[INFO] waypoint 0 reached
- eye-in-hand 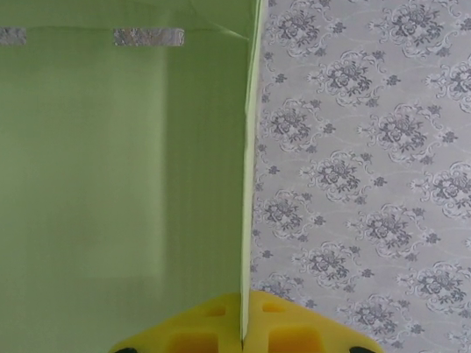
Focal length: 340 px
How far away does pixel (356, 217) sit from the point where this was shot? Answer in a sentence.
From where the picture was taken, pixel (356, 217) is about 418 mm away.
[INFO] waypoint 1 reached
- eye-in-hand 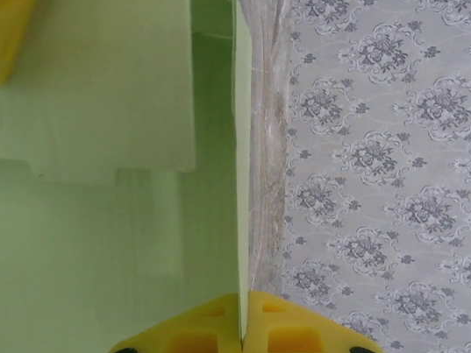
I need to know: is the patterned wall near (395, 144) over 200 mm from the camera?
yes
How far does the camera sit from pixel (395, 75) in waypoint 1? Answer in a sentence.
The image puts pixel (395, 75) in waypoint 1 at a depth of 371 mm.
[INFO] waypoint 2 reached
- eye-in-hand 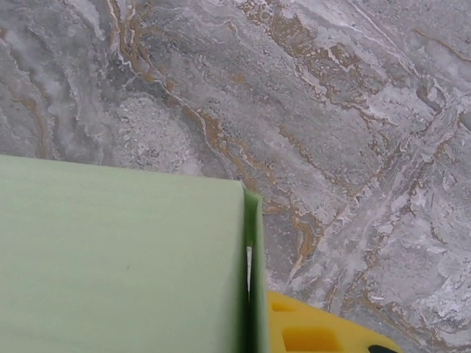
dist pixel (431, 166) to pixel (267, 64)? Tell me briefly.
Between pixel (431, 166) and pixel (267, 64), the distance is 147 mm.
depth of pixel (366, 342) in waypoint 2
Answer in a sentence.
The estimated depth of pixel (366, 342) in waypoint 2 from the camera is 64 mm.
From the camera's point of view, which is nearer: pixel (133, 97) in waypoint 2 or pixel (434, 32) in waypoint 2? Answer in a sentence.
From the camera's viewpoint, the closer of pixel (133, 97) in waypoint 2 and pixel (434, 32) in waypoint 2 is pixel (133, 97) in waypoint 2.
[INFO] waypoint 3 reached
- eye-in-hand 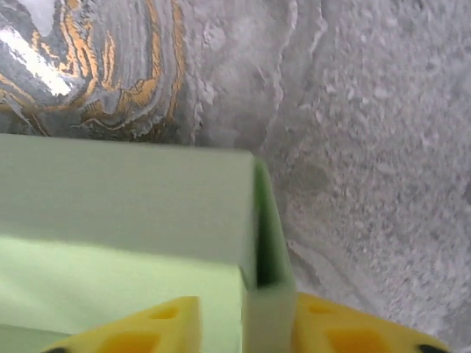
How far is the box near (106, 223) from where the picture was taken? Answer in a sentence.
In camera coordinates, the box near (106, 223) has a depth of 70 mm.
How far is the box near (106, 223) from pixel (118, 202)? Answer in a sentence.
As the crow flies, the box near (106, 223) to pixel (118, 202) is 6 mm.
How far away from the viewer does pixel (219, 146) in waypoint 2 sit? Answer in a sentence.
Looking through the camera, pixel (219, 146) in waypoint 2 is about 238 mm away.
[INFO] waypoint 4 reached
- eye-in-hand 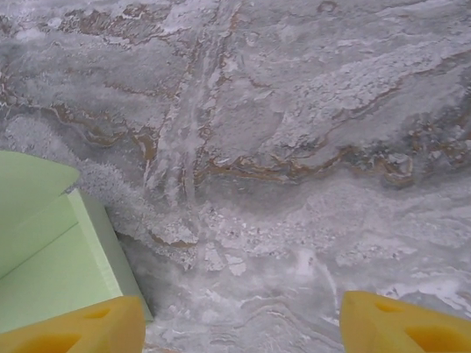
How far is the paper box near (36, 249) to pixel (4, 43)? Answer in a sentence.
A straight line from the paper box near (36, 249) to pixel (4, 43) would be 231 mm long.
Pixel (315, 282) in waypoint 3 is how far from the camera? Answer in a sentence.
The distance between the camera and pixel (315, 282) in waypoint 3 comes out to 123 mm.
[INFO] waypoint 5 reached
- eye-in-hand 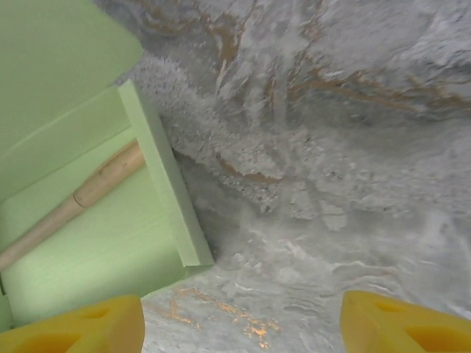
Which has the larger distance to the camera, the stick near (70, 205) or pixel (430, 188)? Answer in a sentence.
Comparing how far the stick near (70, 205) and pixel (430, 188) are from the camera, the farther is the stick near (70, 205).
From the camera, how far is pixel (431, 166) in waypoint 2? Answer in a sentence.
From the lens, pixel (431, 166) in waypoint 2 is about 258 mm away.
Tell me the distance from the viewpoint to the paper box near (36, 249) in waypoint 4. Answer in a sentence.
Seen from the camera, the paper box near (36, 249) in waypoint 4 lies at a depth of 277 mm.
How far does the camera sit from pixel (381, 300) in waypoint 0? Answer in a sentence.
The image puts pixel (381, 300) in waypoint 0 at a depth of 421 mm.
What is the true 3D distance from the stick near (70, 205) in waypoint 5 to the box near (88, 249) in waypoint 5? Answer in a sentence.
Measured in 3D, the distance from the stick near (70, 205) in waypoint 5 to the box near (88, 249) in waypoint 5 is 30 mm.
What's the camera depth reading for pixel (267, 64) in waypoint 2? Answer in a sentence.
The camera is separated from pixel (267, 64) in waypoint 2 by 249 mm.
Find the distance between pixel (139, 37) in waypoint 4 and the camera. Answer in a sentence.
Along the camera's viewing axis, pixel (139, 37) in waypoint 4 is 311 mm out.
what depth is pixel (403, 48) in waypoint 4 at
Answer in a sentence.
Pixel (403, 48) in waypoint 4 lies at roughly 241 mm from the camera.
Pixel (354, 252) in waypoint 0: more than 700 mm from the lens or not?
no
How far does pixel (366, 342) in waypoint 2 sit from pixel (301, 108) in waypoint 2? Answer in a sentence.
From pixel (301, 108) in waypoint 2 to pixel (366, 342) in waypoint 2 it is 204 mm.
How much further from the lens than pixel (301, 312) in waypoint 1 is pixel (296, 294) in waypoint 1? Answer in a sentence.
The additional distance from the camera to pixel (296, 294) in waypoint 1, beyond pixel (301, 312) in waypoint 1, is 395 mm.
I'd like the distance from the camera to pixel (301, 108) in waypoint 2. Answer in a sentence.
From the lens, pixel (301, 108) in waypoint 2 is about 249 mm away.
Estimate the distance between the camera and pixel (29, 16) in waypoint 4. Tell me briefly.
The camera depth at pixel (29, 16) in waypoint 4 is 360 mm.
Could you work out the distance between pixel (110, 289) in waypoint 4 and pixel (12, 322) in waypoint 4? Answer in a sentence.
The vector from pixel (110, 289) in waypoint 4 to pixel (12, 322) in waypoint 4 has a length of 127 mm.
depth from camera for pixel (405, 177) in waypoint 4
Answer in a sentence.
The distance between the lens and pixel (405, 177) in waypoint 4 is 219 mm.
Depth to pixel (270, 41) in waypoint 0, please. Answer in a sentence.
Pixel (270, 41) in waypoint 0 has a depth from the camera of 422 mm.
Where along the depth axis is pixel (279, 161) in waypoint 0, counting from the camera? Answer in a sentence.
The z-distance from the camera to pixel (279, 161) in waypoint 0 is 441 mm.
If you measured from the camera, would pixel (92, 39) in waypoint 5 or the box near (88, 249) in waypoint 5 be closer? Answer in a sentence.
Of pixel (92, 39) in waypoint 5 and the box near (88, 249) in waypoint 5, the shallower in depth is pixel (92, 39) in waypoint 5.
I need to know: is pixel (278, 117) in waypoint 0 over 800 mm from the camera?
no
